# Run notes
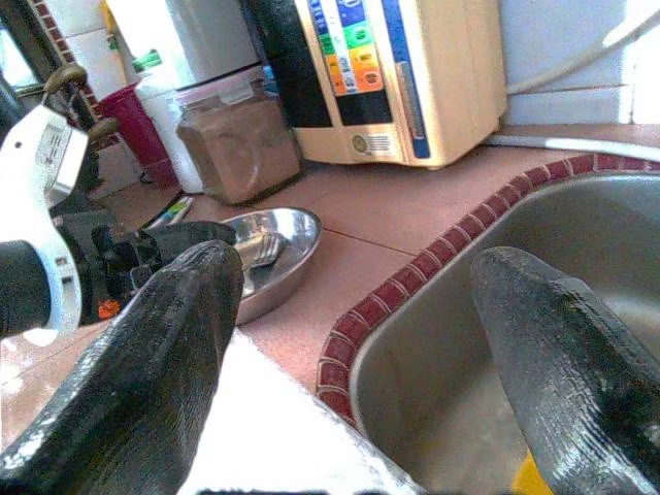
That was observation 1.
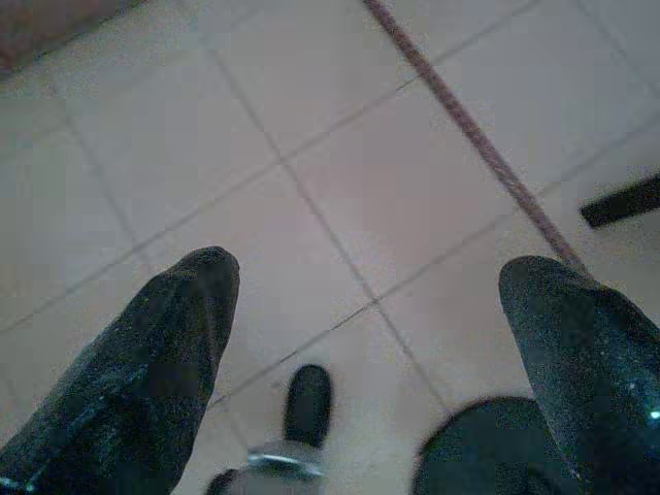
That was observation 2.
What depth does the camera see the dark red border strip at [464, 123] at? Somewhere near 0.730 metres.
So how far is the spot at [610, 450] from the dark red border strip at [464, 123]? approx 0.736 metres
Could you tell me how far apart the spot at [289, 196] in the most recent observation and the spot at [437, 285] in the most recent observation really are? Best guess: 0.289 metres.
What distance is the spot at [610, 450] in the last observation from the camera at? The spot at [610, 450] in the last observation sits about 0.063 metres away.
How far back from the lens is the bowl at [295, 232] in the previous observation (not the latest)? Close to 0.378 metres.
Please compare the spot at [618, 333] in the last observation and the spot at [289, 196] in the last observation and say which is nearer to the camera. Closer: the spot at [618, 333] in the last observation
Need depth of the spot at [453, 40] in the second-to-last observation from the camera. The camera is 0.356 metres from the spot at [453, 40] in the second-to-last observation.
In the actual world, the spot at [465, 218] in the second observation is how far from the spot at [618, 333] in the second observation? Just about 0.660 metres.
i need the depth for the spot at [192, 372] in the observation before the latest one I'd say 0.070 metres.
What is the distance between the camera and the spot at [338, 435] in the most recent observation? I'd say 0.635 metres.
